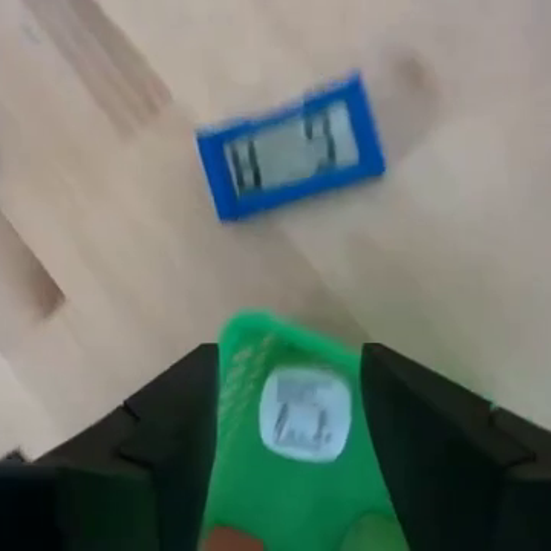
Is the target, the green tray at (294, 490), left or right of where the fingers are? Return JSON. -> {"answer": "right"}
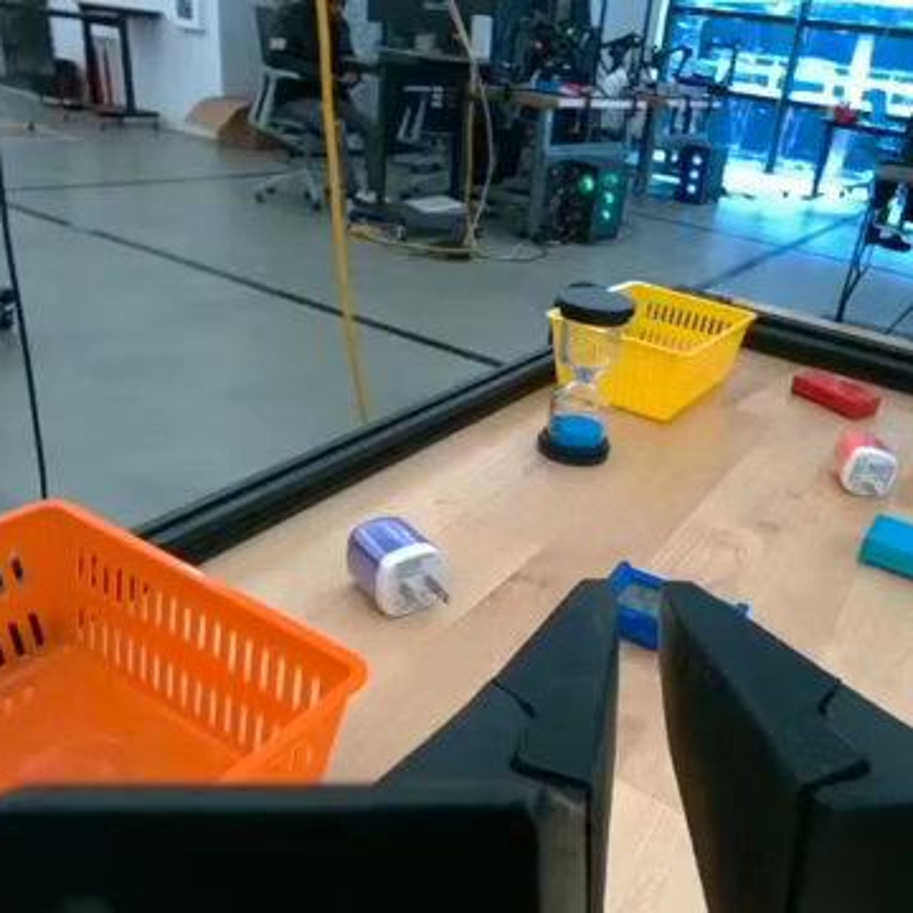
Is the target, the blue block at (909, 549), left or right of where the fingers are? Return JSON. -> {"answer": "right"}
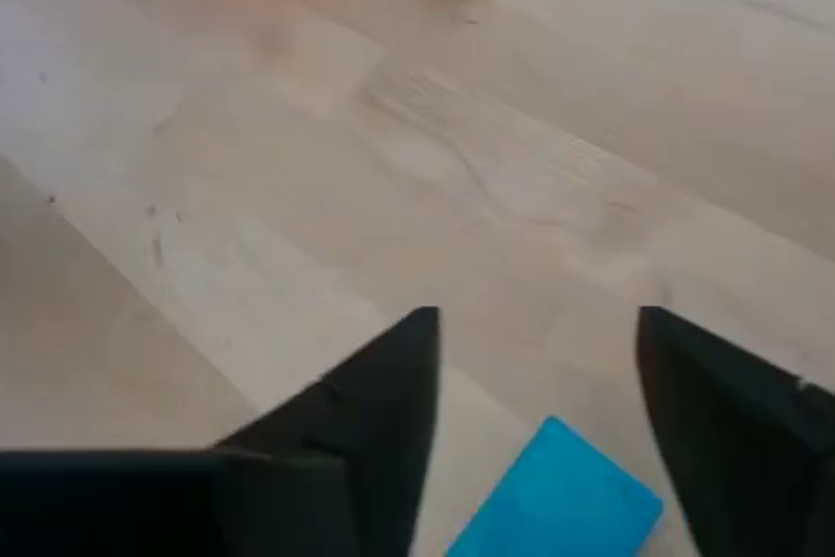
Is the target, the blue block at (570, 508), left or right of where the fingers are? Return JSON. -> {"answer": "right"}
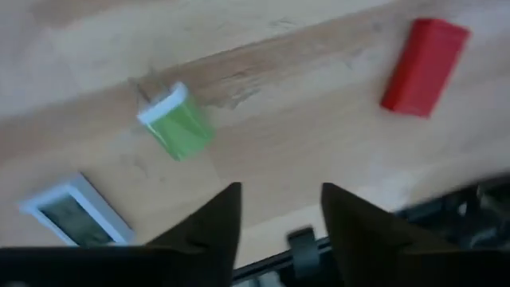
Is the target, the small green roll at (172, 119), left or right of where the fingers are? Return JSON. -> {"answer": "left"}
